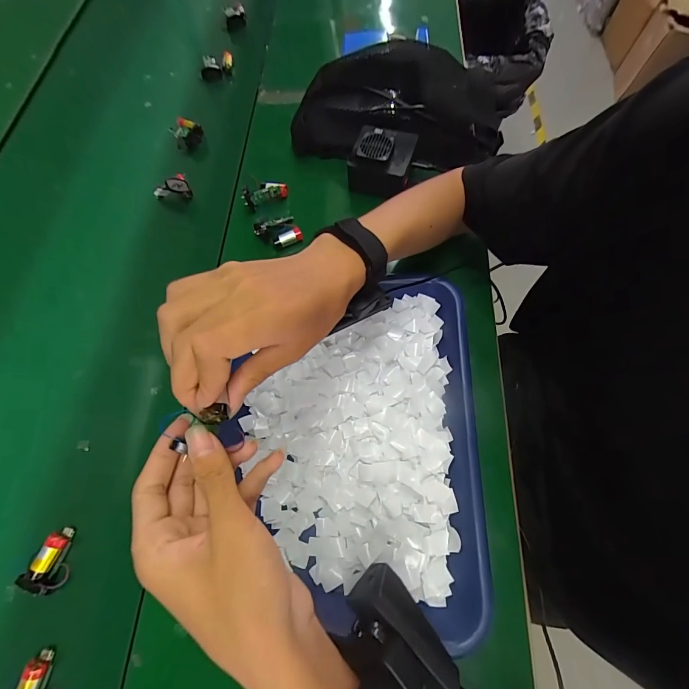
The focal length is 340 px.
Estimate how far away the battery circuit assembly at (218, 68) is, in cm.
59.1
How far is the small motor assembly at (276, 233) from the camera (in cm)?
45.2
